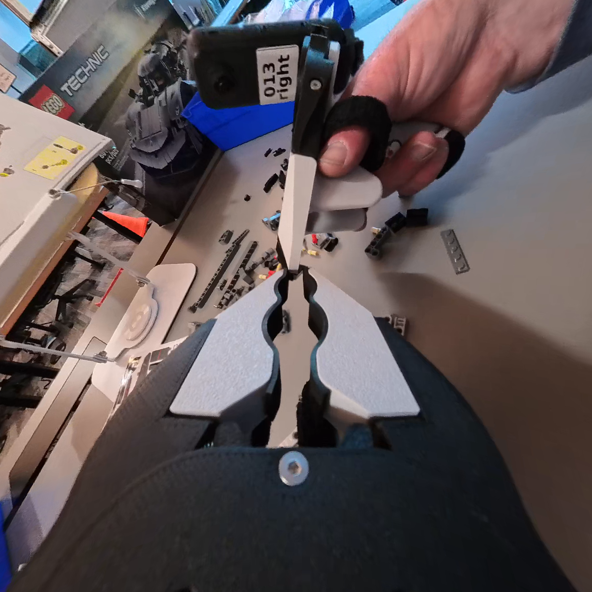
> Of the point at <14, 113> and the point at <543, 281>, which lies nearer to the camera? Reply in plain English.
Depth-wise, of the point at <14, 113> and the point at <543, 281>, the nearer is the point at <543, 281>.
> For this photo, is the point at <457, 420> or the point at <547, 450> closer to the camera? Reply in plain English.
Checking the point at <457, 420> against the point at <547, 450>, the one with less depth is the point at <457, 420>.
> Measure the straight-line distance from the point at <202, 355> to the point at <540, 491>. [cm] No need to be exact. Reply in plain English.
distance from the point at <202, 355> to the point at <540, 491> is roughly 17 centimetres
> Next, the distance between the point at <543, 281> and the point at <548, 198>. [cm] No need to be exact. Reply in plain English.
A straight line from the point at <543, 281> to the point at <548, 198> would be 7 centimetres long.
